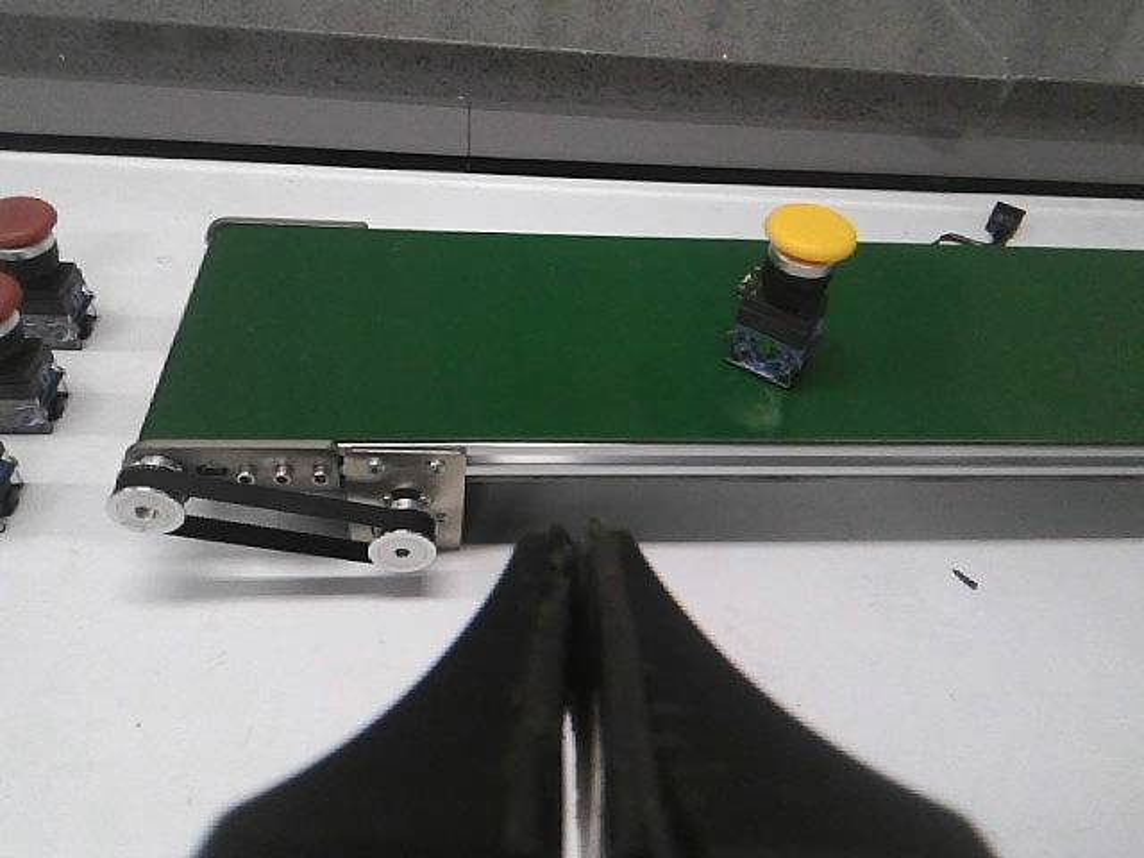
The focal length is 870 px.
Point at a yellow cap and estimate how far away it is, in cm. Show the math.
Pixel: (812, 233)
Opposite edges: (765, 234), (855, 234)
Size in pixels = 855 - 765 = 90 px
Actual size ~ 3.8 cm
Depth = focal length * actual size / size in pixels = 870 * 3.8 / 90 = 36.7 cm
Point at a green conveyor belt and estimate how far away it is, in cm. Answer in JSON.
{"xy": [340, 335], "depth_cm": 39.8}
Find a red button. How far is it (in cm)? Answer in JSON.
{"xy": [25, 215], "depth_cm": 42.8}
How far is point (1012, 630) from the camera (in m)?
0.40
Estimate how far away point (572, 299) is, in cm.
43.3
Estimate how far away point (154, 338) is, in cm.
48.2
